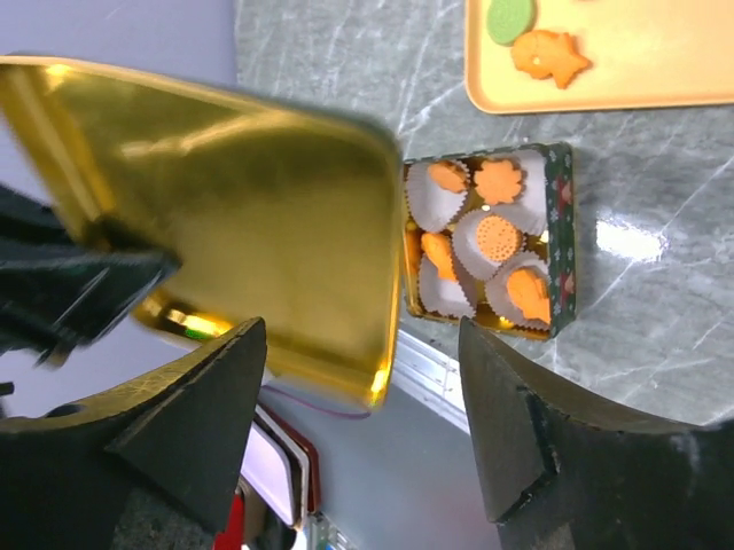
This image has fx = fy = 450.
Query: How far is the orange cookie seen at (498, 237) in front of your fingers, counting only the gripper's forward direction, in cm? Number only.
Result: 22.8
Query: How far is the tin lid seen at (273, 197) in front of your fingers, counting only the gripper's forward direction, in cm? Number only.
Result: 7.1
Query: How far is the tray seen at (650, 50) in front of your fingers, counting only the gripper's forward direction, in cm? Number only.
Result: 25.6
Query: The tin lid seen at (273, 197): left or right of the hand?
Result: left
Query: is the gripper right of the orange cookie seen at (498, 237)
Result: no
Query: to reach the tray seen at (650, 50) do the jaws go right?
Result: yes
